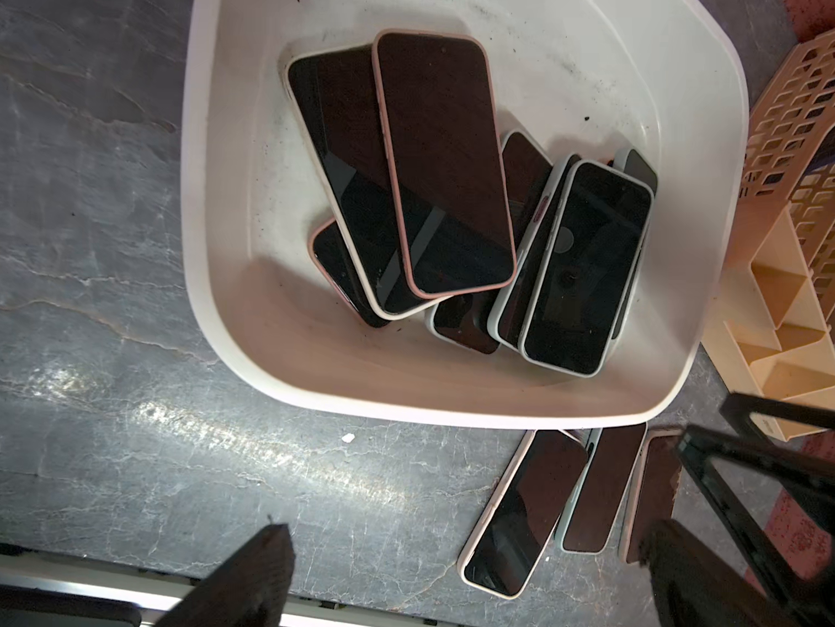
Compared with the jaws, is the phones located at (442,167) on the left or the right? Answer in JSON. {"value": "left"}
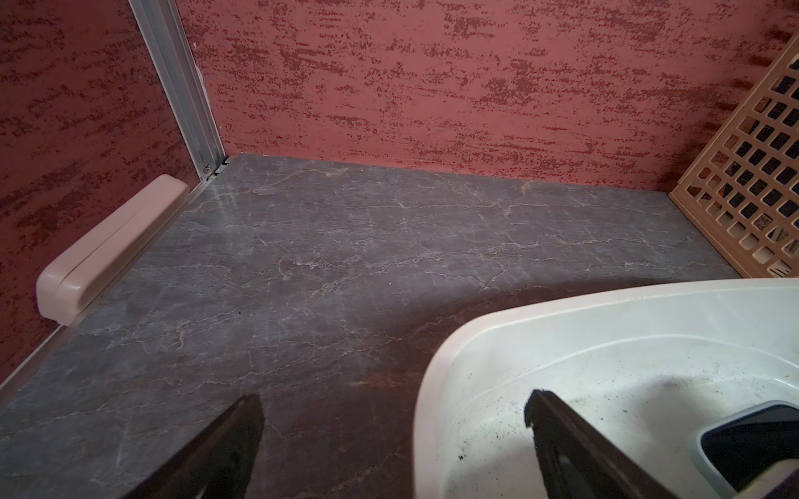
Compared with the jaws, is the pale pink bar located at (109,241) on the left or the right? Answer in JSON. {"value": "left"}
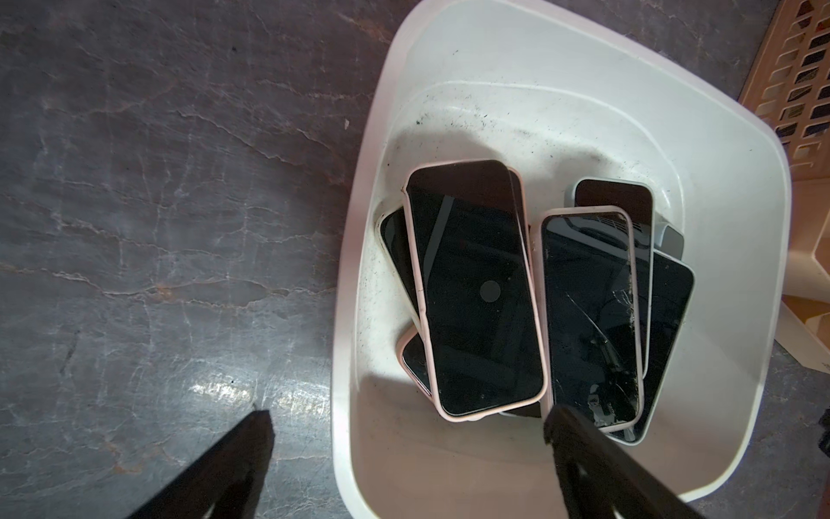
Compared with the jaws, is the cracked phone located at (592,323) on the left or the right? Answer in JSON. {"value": "right"}
